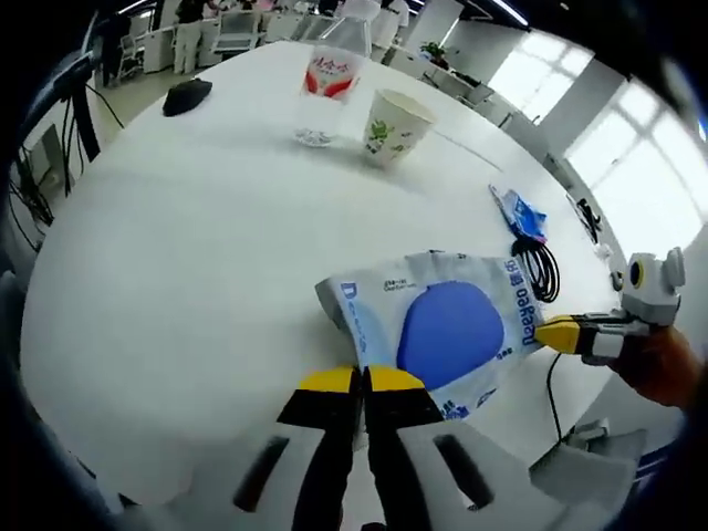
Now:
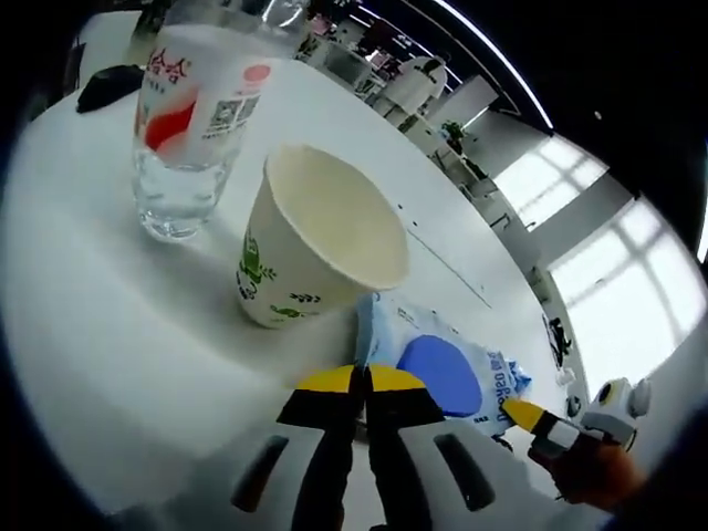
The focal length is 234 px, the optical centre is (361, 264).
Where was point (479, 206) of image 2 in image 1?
[482, 111]
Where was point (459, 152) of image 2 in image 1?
[446, 67]
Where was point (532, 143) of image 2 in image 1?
[513, 42]
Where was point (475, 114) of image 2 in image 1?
[448, 28]
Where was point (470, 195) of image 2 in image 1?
[470, 103]
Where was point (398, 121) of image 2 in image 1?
[379, 57]
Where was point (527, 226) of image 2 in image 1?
[533, 120]
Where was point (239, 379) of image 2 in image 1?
[382, 189]
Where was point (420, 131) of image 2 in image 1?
[403, 59]
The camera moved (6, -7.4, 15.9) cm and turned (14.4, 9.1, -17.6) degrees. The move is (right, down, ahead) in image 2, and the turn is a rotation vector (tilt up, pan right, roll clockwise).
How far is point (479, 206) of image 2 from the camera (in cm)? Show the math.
In image 1: (482, 111)
Lens distortion: too large to triangulate
Depth by eye: about 278.7 cm
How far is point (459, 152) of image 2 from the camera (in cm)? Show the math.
In image 1: (446, 67)
Lens distortion: too large to triangulate
Depth by eye: about 278.6 cm
